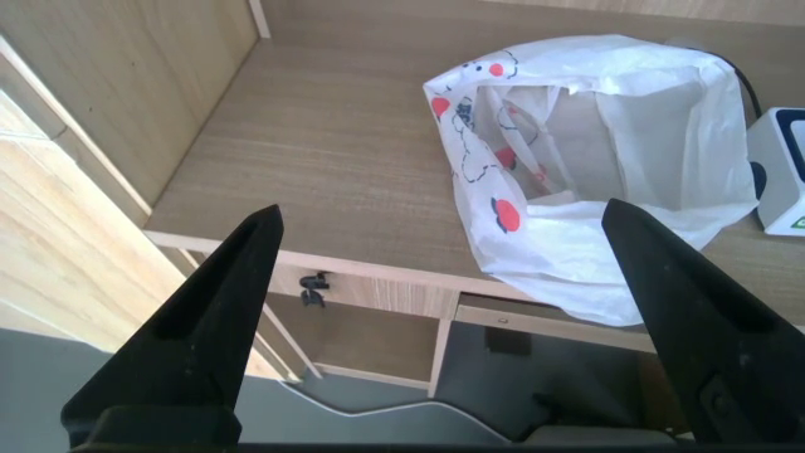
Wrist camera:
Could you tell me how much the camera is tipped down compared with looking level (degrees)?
~56 deg

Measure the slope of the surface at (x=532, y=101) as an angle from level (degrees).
~22 deg

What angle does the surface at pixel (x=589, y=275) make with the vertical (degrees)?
~18 deg

